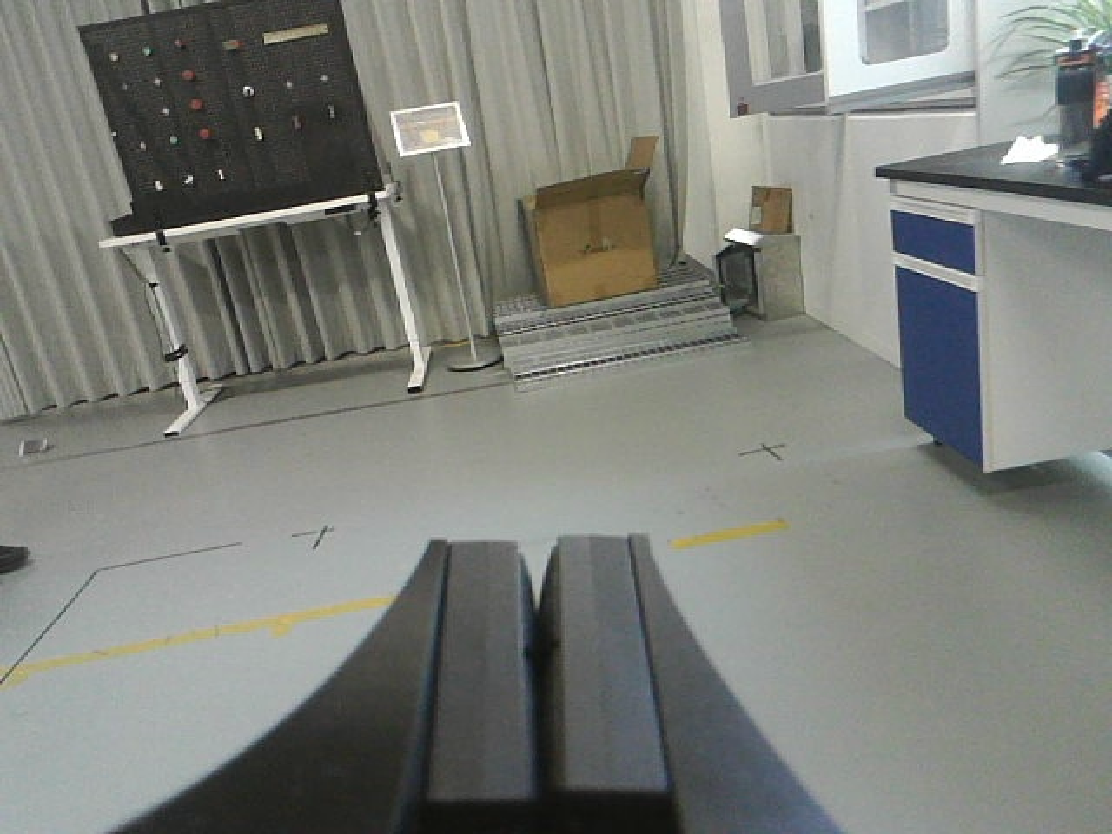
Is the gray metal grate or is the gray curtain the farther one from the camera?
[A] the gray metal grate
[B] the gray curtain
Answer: B
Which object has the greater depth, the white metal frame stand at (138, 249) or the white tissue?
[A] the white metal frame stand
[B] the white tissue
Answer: A
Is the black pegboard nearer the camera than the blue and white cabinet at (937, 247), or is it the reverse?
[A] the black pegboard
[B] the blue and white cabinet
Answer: B
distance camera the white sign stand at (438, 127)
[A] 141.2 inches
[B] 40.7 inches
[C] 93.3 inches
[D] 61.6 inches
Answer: A
